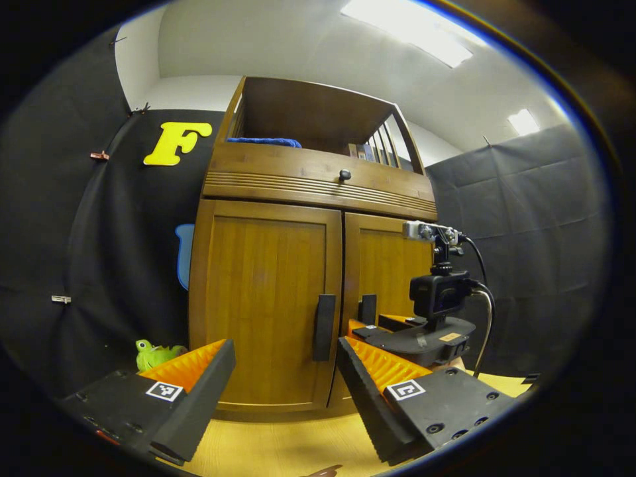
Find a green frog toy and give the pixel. column 156, row 353
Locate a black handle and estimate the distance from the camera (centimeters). column 324, row 326, 33.1 cm
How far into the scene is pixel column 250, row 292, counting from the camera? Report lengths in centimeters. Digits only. 34.0
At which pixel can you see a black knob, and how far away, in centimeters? column 345, row 175, 42.8 cm
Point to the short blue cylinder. Can't see any short blue cylinder
